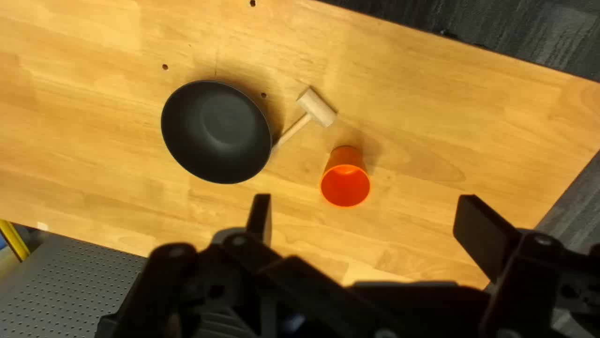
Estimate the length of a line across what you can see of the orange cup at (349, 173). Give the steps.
Real size ≈ 9.5 cm
Edges: (337, 206), (358, 150)
Size in pixels = √((358 − 337)² + (206 − 150)²) = 60 px
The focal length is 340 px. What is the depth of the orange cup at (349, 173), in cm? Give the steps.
Depth = focal length × real size / size in pixels = 340 × 9.5 / 60 = 53.8 cm
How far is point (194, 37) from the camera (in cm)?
51.5
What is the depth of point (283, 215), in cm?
66.7
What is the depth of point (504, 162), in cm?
54.9
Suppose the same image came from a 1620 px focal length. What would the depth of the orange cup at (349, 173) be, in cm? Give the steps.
Depth = focal length × real size / size in pixels = 1620 × 9.5 / 60 = 256.5 cm
